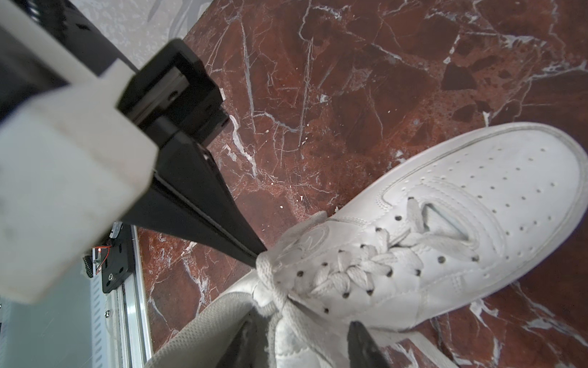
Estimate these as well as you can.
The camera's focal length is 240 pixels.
Operator: How far does the point at <523, 209> lie from the point of view of this shot?
Robot: Approximately 11.8 cm.
Operator: What's the distance to the point at <519, 197> from the camera position?
Robot: Approximately 12.0 cm.
Operator: The point at <220, 128> — depth?
Robot: Approximately 16.3 cm.
Operator: Taking depth into account, what's the distance between the point at <220, 128> and the point at <319, 275>?
Robot: Approximately 10.7 cm.
Operator: The point at <519, 197> from the point at <201, 239>, distance?
Robot: Approximately 16.1 cm.
